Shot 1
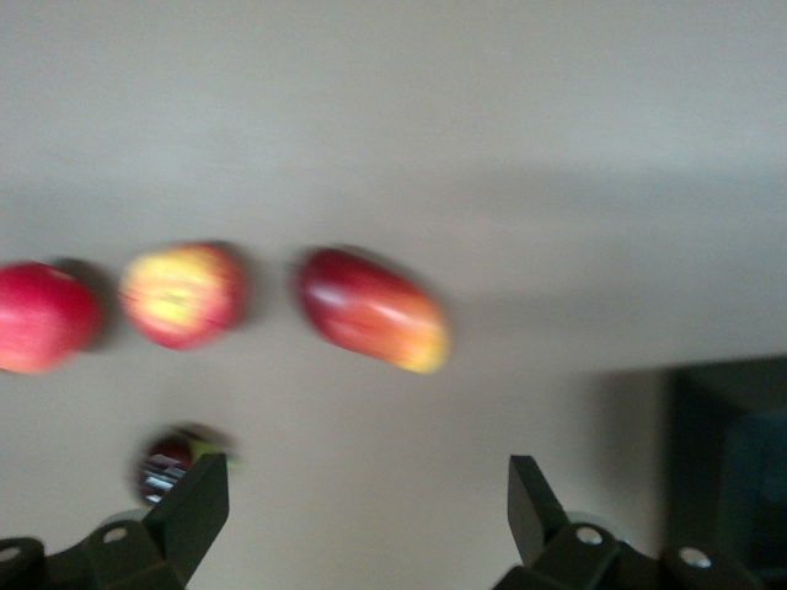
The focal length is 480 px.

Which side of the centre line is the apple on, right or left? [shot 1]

left

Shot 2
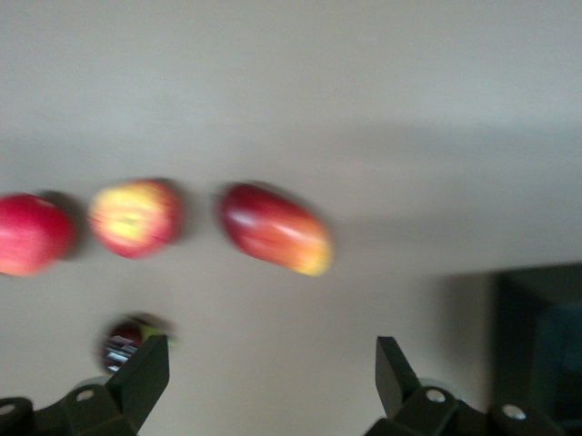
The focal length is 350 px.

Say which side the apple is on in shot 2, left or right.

left

